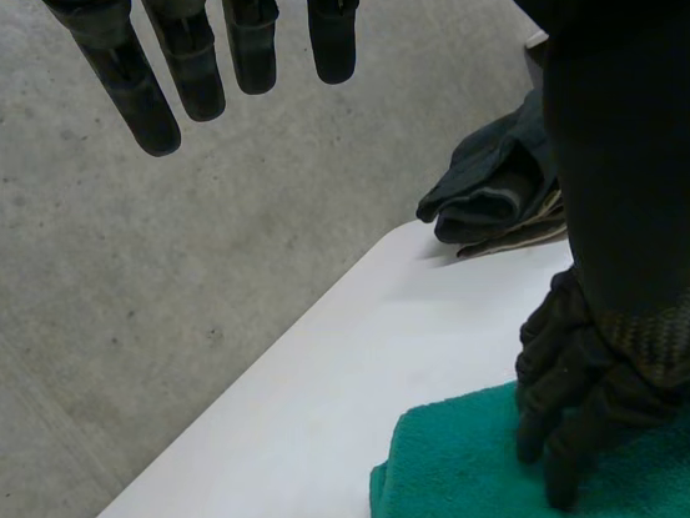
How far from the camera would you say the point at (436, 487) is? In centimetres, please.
26.2 cm
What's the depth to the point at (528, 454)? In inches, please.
9.5 in
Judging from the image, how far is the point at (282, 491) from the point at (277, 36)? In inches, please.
30.2 in
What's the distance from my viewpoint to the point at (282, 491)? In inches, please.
16.5 in
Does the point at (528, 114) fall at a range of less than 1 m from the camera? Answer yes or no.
Yes
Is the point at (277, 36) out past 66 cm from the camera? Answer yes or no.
Yes
